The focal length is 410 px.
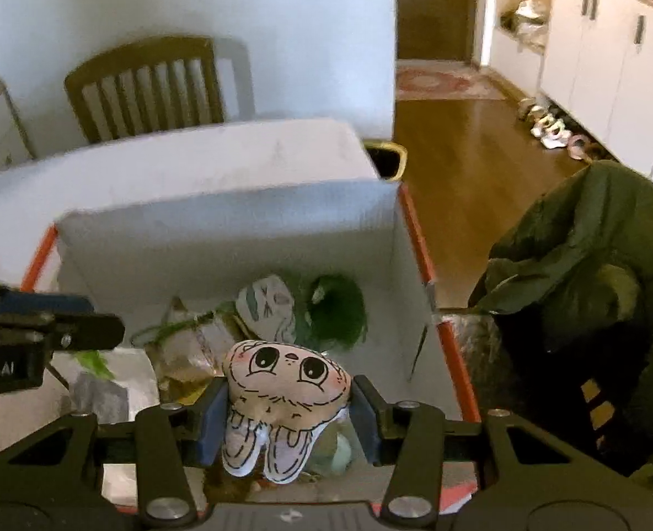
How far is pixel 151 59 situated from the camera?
3.104 ft

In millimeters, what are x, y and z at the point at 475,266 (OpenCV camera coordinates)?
(516, -1, 1361)

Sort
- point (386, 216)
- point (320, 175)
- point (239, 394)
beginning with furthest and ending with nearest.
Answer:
point (320, 175), point (386, 216), point (239, 394)

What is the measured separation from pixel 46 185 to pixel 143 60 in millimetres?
629

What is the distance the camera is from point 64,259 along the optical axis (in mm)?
278

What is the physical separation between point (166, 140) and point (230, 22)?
0.677 metres

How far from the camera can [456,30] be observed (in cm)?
237.4

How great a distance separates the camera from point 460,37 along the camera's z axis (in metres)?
2.415

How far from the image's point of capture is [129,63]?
94.0 cm

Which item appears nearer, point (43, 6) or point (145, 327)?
point (145, 327)

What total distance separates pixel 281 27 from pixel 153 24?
0.366 meters

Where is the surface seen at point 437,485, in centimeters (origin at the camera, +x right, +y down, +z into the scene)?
(1.9, 3.6, 6.0)

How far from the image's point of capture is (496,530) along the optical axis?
4.7 centimetres

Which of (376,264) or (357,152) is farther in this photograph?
(357,152)

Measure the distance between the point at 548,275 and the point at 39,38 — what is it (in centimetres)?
139.1

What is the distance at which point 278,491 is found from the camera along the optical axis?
0.771 feet

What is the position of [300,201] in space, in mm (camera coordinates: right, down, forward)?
(-18, -45, 289)

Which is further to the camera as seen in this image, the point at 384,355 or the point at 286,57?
the point at 286,57

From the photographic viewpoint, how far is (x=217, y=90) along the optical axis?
1.037m

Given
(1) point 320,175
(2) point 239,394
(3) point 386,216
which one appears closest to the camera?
(2) point 239,394

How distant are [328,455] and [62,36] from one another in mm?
1275

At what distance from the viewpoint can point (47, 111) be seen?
1037mm

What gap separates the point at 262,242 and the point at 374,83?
1.093m
